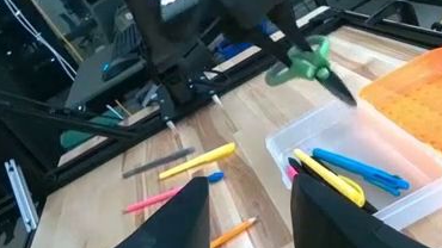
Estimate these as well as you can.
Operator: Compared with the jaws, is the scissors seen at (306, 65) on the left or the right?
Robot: right
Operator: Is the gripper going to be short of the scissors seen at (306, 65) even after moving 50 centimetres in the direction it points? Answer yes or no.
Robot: no
